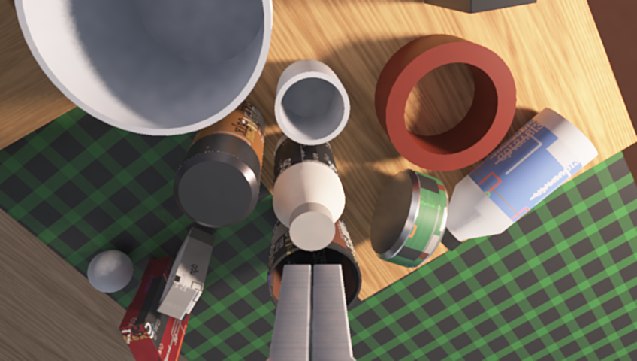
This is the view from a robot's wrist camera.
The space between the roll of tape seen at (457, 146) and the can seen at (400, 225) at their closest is 7mm.
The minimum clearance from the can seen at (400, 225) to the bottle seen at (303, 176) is 58mm.
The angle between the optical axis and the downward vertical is 26 deg.
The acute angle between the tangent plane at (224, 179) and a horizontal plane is 0 deg.
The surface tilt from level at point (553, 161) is 18 deg.
